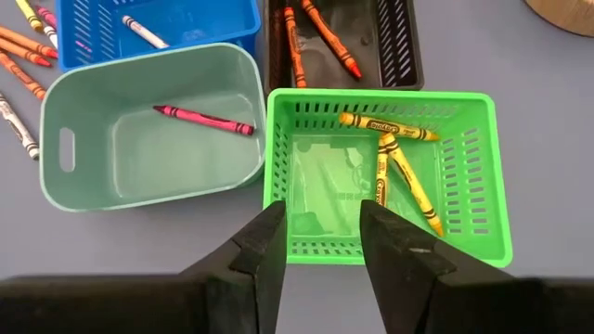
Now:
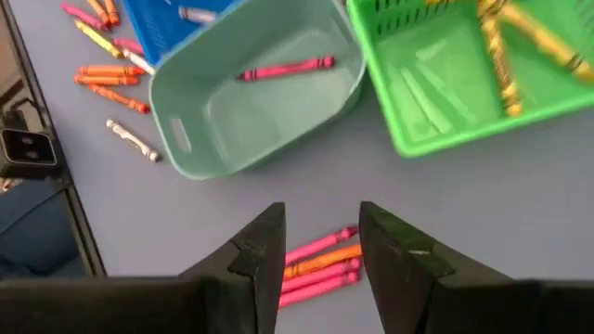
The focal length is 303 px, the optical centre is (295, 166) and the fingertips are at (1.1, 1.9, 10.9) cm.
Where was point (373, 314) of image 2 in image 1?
out of view
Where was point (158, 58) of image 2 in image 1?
[73, 65]
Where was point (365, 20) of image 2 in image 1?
[283, 115]
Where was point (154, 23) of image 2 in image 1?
[87, 19]
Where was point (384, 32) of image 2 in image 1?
[301, 128]
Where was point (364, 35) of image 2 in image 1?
[273, 128]
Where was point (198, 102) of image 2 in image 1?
[104, 119]
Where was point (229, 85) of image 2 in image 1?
[145, 112]
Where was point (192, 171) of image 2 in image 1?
[60, 199]
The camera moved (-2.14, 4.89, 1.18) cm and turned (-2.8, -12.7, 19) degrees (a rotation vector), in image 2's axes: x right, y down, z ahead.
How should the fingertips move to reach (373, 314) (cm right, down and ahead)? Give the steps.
Same point in image 1: out of view, so can't triangulate
Estimated depth: about 22.0 cm
Right of the camera: about 5.7 cm
Down from the camera: about 10.9 cm
From the fingertips = (right, down, depth) - fingertips = (5.7, 10.9, 22.0) - (1.1, 1.9, 10.9) = (4.6, 9.0, 11.1) cm
Is that point where the fingertips would close? no
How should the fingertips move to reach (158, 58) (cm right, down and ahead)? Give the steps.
Same point in image 1: (73, 65)
Lens distortion: small
Corrected for the turn = (73, 65) rotated by (2.8, 12.7, -19) degrees = (141, 122)
Shift in y = 122 - 58 = 64 px
Pixels from centre = 122 - 166 = -44 px
Depth = (focal length * move down - pixels from centre * move ahead) / shift = (303 * 4.89 - (-44) * 1.18) / 64 = (1481.67 - (-51.92)) / 64 = 1533.59 / 64 = 24.0 cm
Right of the camera = (x - centre x) * depth / focal length = (158 - 295) * 24.0 / 303 = -10.9 cm
Down from the camera = (y - centre y) * depth / focal length = (58 - 166) * 24.0 / 303 = -8.6 cm
From the fingertips = (right, down, depth) - fingertips = (-10.9, -8.6, 24.0) - (1.1, 1.9, 10.9) = (-12.0, -10.5, 13.1) cm
Is that point where the fingertips would close? no
